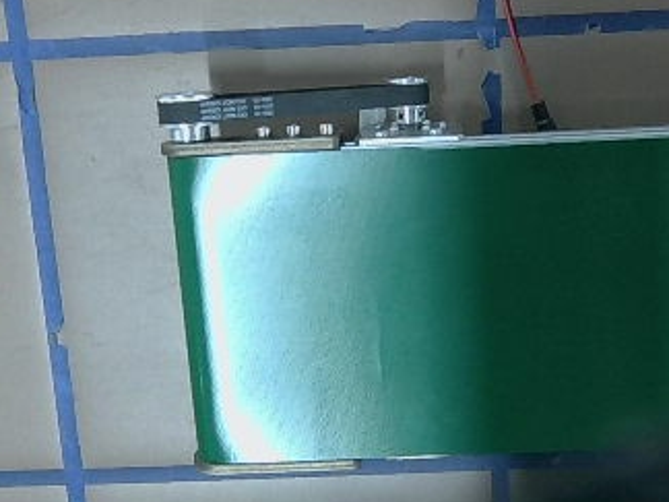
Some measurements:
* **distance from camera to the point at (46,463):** 0.55 meters
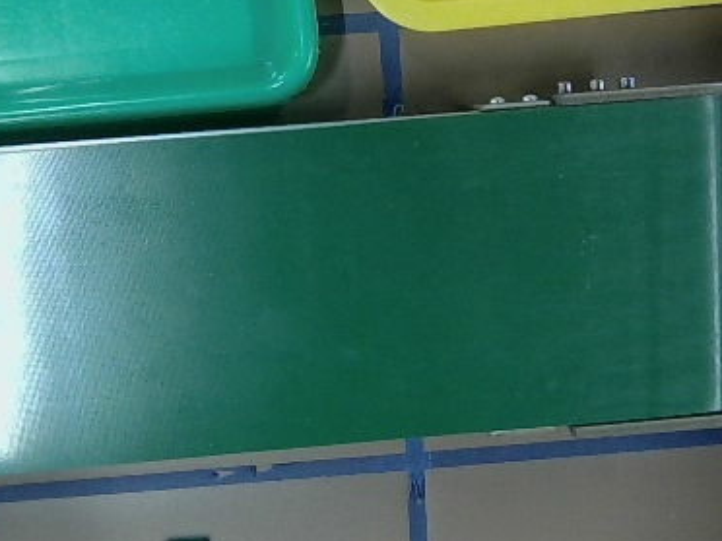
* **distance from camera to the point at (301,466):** 0.50 meters
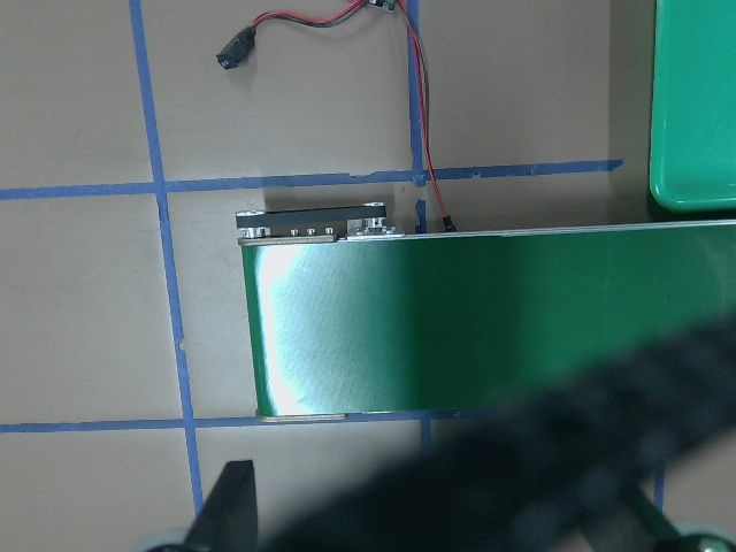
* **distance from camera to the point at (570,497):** 0.21 meters
